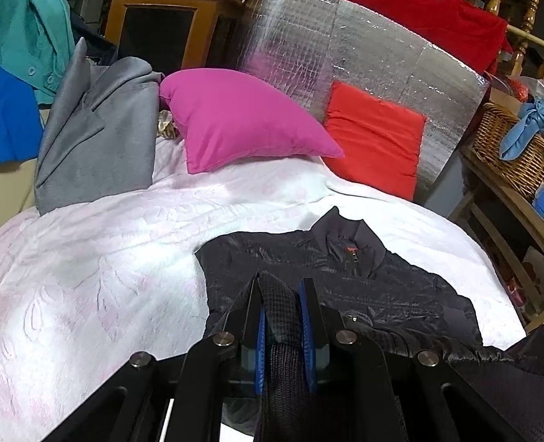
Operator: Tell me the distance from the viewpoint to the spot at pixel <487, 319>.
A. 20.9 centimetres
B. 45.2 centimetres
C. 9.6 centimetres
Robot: B. 45.2 centimetres
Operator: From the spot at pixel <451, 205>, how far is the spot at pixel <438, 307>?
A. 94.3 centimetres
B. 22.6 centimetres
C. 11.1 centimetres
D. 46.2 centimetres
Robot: A. 94.3 centimetres
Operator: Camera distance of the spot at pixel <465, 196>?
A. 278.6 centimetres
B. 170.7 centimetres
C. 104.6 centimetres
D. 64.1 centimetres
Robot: C. 104.6 centimetres
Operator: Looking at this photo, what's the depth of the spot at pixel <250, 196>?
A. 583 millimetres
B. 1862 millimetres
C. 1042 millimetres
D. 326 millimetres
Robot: A. 583 millimetres
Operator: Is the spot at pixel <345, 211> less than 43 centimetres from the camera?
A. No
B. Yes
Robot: A. No
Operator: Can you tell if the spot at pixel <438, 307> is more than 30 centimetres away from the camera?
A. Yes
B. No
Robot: A. Yes
